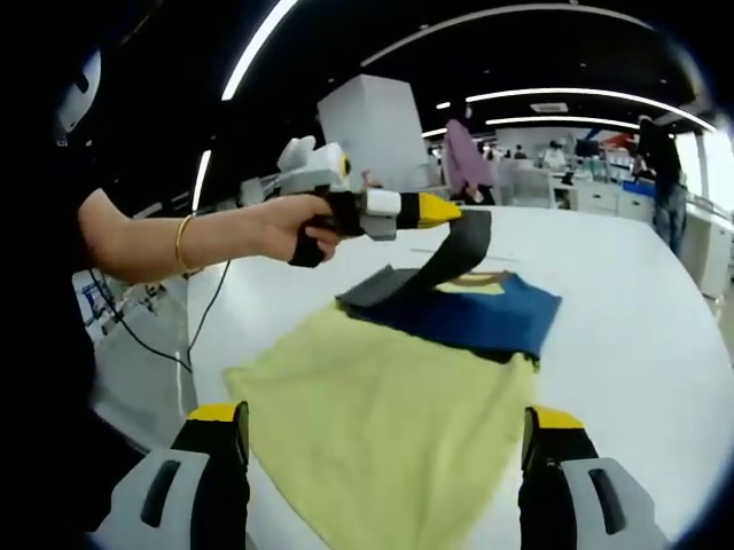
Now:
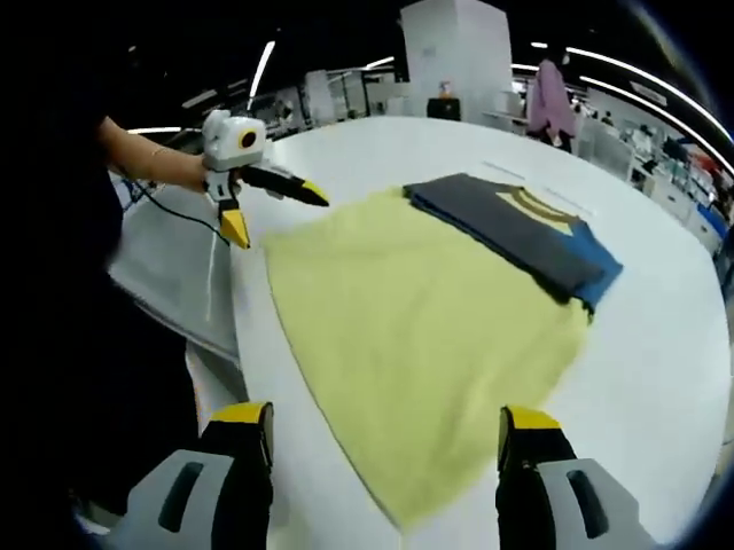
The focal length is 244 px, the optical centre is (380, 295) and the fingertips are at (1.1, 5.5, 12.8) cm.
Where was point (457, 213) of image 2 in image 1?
[388, 313]
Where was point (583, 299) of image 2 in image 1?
[524, 351]
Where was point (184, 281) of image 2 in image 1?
[158, 412]
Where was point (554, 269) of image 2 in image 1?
[490, 334]
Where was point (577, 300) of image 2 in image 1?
[518, 354]
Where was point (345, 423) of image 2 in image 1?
[327, 525]
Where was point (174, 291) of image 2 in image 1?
[152, 423]
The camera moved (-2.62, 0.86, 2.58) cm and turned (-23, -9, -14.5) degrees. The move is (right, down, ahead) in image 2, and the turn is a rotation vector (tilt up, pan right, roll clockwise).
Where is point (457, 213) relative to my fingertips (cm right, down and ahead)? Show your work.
Same point in image 1: (388, 313)
Lens distortion: too large to triangulate
Estimated depth ≈ 30.4 cm
Right of the camera ≈ 10.3 cm
Down from the camera ≈ -11.0 cm
From the fingertips = (right, down, depth) − fingertips = (10.3, -11.0, 30.4) − (1.1, 5.5, 12.8) = (9.2, -16.5, 17.6) cm
Is that point where the fingertips would close? no
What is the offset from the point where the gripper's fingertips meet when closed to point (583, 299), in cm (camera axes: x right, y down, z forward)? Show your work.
Same point in image 1: (524, 351)
Lens distortion: too large to triangulate
Estimated depth ≈ 17.8 cm
Right of the camera ≈ 19.9 cm
Down from the camera ≈ 0.4 cm
From the fingertips = (right, down, depth) − fingertips = (19.9, 0.4, 17.8) − (1.1, 5.5, 12.8) = (18.8, -5.1, 5.0) cm
Is that point where the fingertips would close? no
